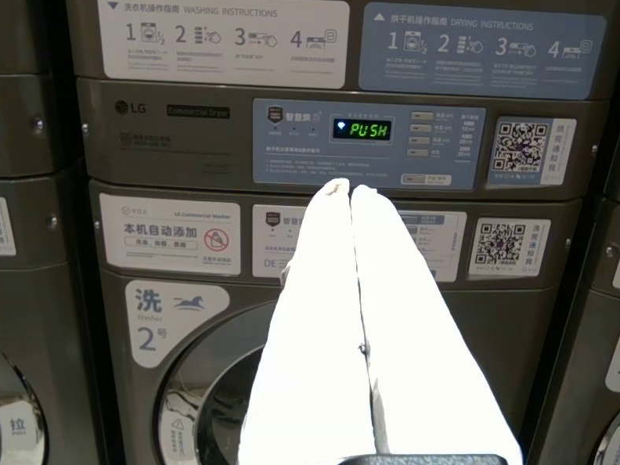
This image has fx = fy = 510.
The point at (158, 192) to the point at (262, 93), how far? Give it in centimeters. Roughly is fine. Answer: Just about 19 cm.
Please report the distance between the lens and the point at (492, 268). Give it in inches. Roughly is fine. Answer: Close to 28 in.
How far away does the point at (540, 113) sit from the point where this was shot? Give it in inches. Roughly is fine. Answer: I'd say 25 in.
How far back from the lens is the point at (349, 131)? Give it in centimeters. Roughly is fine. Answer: Somewhere near 63 cm.
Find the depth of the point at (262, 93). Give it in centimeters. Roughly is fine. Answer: It's about 61 cm away.
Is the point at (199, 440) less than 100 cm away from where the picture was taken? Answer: Yes
